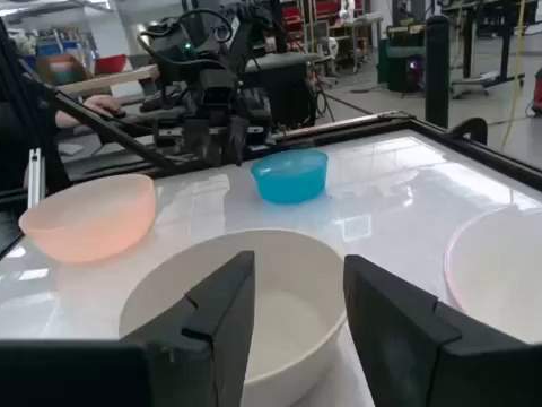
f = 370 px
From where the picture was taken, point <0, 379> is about 34 mm away.
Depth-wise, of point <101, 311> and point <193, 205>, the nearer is point <101, 311>.
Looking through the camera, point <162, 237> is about 467 mm away.
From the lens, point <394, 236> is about 385 mm away.
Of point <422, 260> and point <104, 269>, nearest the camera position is point <422, 260>.
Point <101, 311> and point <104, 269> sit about 82 mm from each other.
